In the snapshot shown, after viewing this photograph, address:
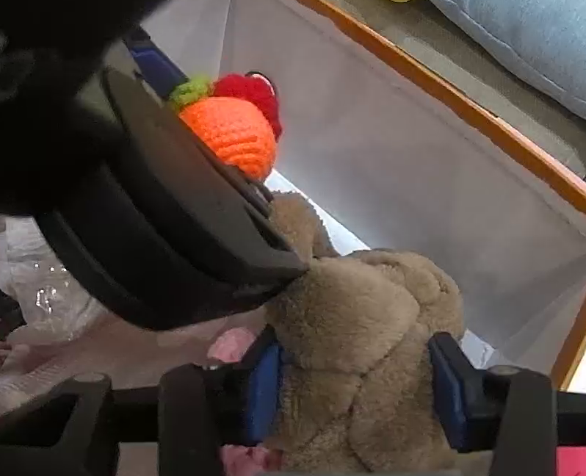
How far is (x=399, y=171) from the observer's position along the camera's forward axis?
24.3 centimetres

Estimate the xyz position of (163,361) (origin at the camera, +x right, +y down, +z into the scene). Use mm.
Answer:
(-49, 46, 198)

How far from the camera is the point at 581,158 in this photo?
0.43 m

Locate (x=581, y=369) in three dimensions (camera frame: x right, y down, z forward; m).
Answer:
(0.161, 0.077, 0.274)

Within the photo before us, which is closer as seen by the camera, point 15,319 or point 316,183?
point 15,319

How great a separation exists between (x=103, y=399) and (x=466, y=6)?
406 millimetres

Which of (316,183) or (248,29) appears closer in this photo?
(248,29)

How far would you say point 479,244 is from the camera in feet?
0.77

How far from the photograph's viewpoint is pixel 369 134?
0.24 meters

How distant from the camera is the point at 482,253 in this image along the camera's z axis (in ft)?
0.77

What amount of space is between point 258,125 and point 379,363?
0.341 feet

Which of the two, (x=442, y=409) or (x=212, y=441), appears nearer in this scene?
(x=212, y=441)

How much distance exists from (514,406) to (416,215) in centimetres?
17.6

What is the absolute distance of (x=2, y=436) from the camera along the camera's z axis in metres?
0.07

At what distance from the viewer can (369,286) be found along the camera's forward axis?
0.13 meters

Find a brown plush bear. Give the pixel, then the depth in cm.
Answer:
[369, 306], 12.6 cm

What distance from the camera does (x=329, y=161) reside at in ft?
0.89

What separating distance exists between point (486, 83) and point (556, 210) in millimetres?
264
